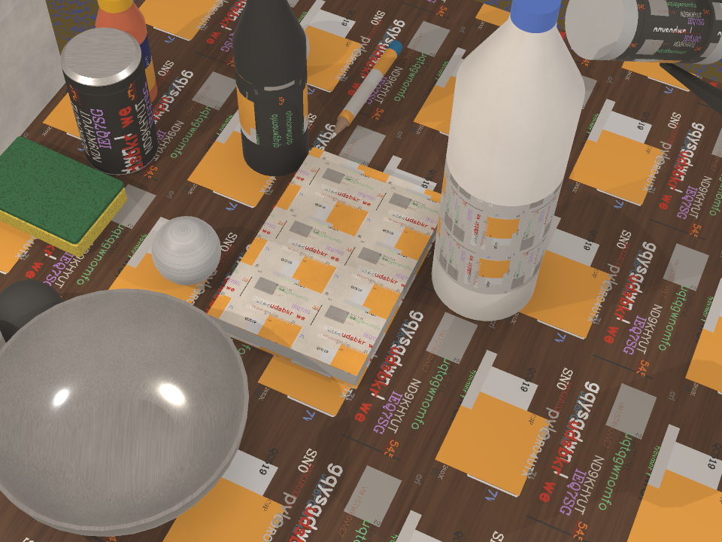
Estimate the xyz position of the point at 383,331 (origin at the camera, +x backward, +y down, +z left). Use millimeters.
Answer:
(-942, 49, -19)

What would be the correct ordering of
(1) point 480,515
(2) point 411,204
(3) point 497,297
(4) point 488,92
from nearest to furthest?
(4) point 488,92
(1) point 480,515
(3) point 497,297
(2) point 411,204

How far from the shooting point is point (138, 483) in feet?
2.827

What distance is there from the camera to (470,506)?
0.861m

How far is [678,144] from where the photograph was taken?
1.065 m

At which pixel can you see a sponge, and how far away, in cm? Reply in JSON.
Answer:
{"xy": [56, 196], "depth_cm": 98.4}

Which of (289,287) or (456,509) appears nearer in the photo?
(456,509)

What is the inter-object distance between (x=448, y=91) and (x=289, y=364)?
0.330 meters

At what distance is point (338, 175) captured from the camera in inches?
39.73

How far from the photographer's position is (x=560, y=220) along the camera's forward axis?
101.3 centimetres

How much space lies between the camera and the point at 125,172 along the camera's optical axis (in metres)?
1.025

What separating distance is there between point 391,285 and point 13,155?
35.3 cm

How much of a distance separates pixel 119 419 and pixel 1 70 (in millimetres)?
746

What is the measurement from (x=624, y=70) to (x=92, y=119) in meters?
0.507

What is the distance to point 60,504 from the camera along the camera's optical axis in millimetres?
835

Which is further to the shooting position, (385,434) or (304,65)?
(304,65)

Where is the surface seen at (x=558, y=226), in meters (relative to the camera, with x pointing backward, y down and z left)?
(-1.009, -0.038, -0.172)

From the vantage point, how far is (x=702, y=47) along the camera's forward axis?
2.965ft

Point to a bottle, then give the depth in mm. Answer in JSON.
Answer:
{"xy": [505, 163], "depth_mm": 788}
